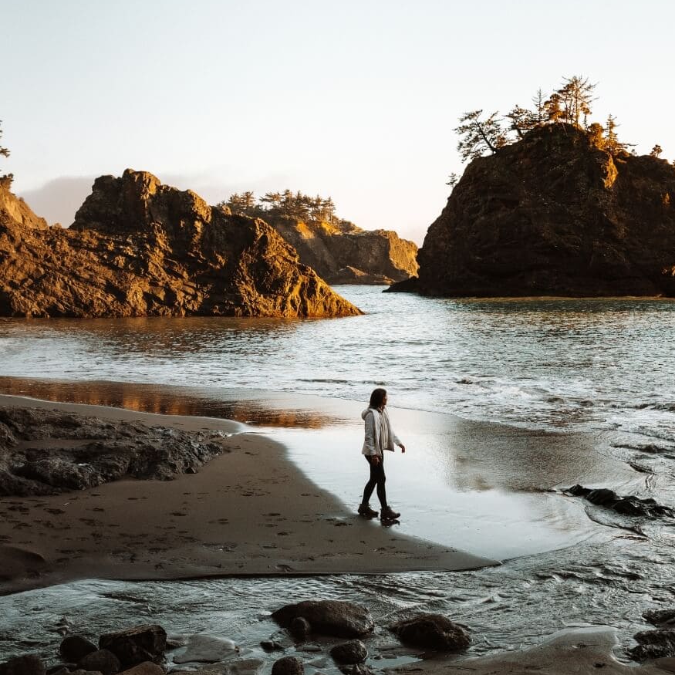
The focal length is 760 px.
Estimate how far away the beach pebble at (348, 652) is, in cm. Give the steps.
Edge pixels: (329, 653), (367, 654)
True span ≈ 23.6 cm
Span in the image = √((367 - 329)² + (654 - 653)²) = 38 px
Depth = focal length · true span / span in the image = 760 · 23.6 / 38 = 472.0 cm
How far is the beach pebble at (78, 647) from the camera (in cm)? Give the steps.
Edge pixels: (58, 649), (97, 649)
True span ≈ 23.5 cm
Span in the image = 97 - 58 = 39 px
Depth = focal length · true span / span in the image = 760 · 23.5 / 39 = 457.9 cm
